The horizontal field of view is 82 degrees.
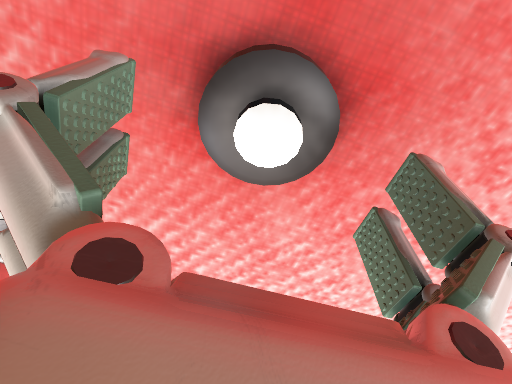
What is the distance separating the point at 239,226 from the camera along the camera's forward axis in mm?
204

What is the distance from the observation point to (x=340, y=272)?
8.93 inches

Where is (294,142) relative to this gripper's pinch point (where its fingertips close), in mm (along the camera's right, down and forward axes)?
(15, -10, 8)

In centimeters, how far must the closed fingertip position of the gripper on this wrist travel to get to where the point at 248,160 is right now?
1.6

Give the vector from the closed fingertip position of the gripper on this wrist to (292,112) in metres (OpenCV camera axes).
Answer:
(0.013, -0.022, 0.000)

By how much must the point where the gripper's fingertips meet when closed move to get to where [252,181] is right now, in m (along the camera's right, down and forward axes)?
(-0.005, 0.007, 0.034)

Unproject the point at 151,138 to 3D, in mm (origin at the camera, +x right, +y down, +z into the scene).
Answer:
(-60, -31, 169)

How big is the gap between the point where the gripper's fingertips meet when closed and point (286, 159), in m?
0.018

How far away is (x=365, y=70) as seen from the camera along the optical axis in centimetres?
14.4

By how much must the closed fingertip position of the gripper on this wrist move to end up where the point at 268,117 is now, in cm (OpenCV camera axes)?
(0.3, -2.0, 0.2)

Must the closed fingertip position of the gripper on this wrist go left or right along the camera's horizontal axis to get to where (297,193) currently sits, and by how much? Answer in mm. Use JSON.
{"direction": "right", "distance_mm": 23}

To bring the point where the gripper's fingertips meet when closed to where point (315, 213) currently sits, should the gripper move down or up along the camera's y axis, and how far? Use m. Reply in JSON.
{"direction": "down", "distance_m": 0.027}

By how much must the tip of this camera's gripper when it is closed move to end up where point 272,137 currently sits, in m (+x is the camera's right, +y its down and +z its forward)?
(0.005, -0.012, 0.007)

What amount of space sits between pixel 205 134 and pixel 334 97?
0.210ft

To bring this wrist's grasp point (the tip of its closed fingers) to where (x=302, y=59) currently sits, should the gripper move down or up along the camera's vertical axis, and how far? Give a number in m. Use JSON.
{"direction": "up", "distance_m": 0.044}

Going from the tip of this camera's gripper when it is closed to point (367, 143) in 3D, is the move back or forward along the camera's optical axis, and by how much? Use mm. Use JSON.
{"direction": "forward", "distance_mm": 37}

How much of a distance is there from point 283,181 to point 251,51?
67 mm

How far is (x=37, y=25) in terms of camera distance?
13.8 centimetres

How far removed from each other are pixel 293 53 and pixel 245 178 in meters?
0.066

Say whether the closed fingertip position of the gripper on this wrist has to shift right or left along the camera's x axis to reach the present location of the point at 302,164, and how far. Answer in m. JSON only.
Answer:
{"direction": "right", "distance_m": 0.021}
